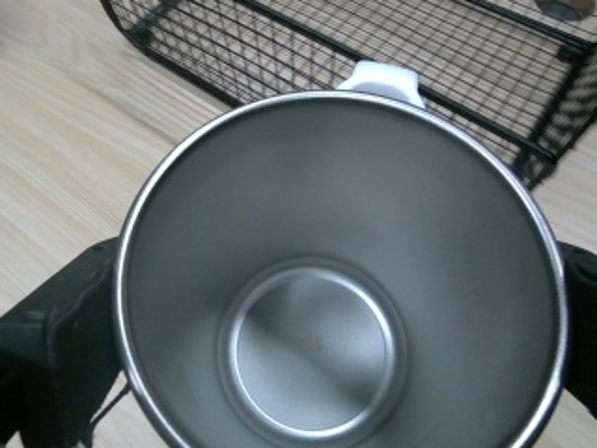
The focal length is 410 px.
The camera's distance to the basket @ (420, 56) comes out to 32.4 cm.
The estimated depth of the surface at (28, 51) from the camera is 33.9 cm.
Looking through the camera, the surface at (99, 191) is about 28.0 cm away.
From the viewpoint of this photo, the surface at (463, 53) is 32.3 cm away.
The distance from the camera to the surface at (112, 28) is 34.8 cm.
Measured from the camera, the surface at (191, 118) is 30.4 cm away.
By my estimate, the surface at (245, 53) is 32.9 cm from the camera.
The basket @ (420, 56) and the surface at (506, 53) sit about 6.8 cm from each other.
